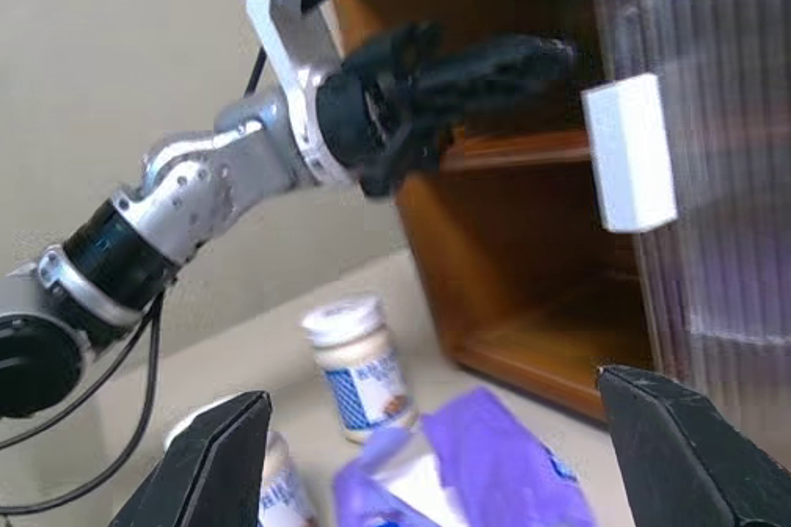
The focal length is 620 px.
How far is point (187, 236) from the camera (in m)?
0.337
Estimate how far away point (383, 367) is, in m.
0.419
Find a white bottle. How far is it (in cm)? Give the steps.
Pixel: (349, 333)
Endpoints: (328, 379), (396, 355)
Size in pixels = √((396 − 328)² + (379 − 355)²) = 72 px
True size ≈ 5.0 cm
Depth = focal length × true size ÷ size in pixels = 620 × 5.0 ÷ 72 = 43.1 cm
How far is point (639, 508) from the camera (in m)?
0.094
